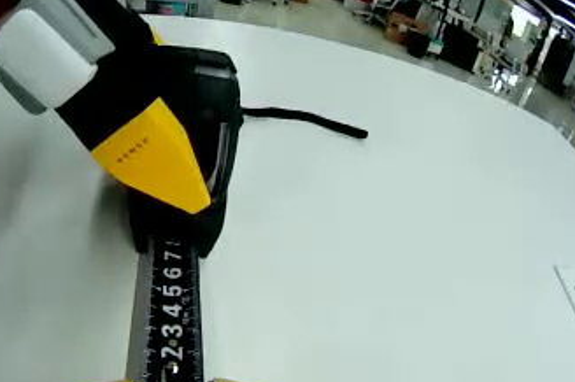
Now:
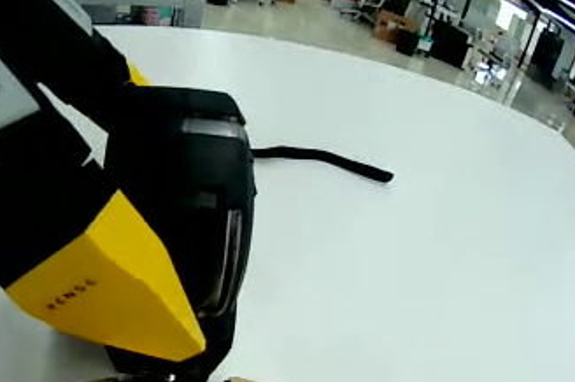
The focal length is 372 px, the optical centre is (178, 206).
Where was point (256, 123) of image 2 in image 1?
[252, 91]
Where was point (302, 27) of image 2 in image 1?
[314, 25]
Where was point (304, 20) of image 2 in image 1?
[316, 19]
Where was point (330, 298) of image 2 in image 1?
[307, 213]
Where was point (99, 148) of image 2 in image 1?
hidden
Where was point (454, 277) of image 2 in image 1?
[421, 214]
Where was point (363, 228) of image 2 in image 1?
[339, 170]
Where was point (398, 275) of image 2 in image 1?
[368, 206]
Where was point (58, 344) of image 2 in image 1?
[92, 229]
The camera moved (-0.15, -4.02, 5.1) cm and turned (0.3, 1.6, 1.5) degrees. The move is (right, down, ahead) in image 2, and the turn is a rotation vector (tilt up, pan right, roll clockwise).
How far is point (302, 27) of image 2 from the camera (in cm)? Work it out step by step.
Match in image 1: (314, 25)
Lens distortion: too large to triangulate
Depth ~ 317.1 cm
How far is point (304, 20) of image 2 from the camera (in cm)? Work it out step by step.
Match in image 1: (316, 19)
Lens distortion: too large to triangulate
Depth ~ 341.1 cm
